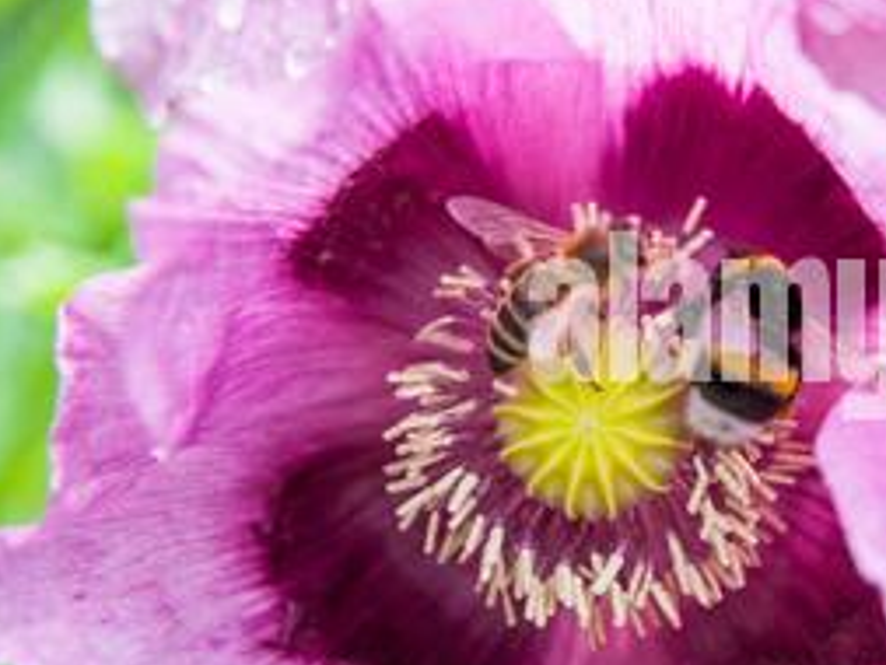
Quick check: how far is the yellow stigma disc at (593, 439) from the bumblebee at (747, 358)? A rough figure will do.
~3 cm.
What's the camera's distance to the yellow stigma disc at (593, 439)? A rough figure will do.
~35 cm.
